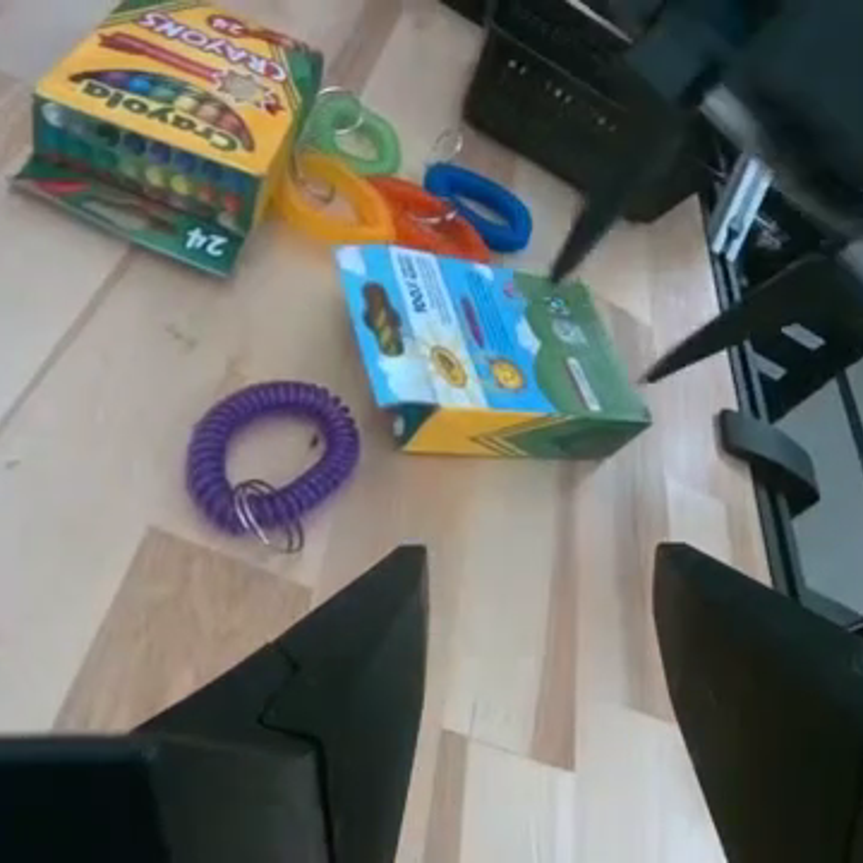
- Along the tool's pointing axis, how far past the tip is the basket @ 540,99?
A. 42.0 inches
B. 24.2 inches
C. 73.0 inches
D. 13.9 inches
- D
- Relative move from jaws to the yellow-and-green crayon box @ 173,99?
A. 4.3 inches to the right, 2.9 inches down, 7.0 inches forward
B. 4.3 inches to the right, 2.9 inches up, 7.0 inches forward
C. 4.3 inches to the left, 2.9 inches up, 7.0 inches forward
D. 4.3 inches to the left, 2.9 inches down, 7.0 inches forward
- C
